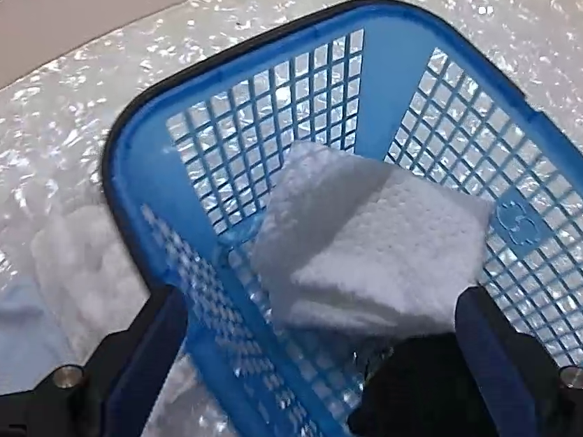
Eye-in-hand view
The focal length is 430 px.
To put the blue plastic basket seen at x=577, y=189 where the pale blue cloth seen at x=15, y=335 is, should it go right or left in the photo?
Left.

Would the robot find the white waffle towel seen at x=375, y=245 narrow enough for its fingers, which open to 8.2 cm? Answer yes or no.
No.

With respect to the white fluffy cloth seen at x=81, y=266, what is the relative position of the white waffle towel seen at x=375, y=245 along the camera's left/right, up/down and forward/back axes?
Right: 18.1 cm, up: 2.1 cm, back: 1.6 cm.

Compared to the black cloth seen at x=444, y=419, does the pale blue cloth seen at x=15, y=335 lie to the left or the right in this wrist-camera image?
Left.

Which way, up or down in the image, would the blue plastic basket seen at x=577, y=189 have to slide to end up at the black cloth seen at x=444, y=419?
Down.

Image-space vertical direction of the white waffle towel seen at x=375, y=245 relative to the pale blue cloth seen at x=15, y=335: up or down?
Up.

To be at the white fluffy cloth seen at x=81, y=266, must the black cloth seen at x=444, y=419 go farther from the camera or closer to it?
Farther.

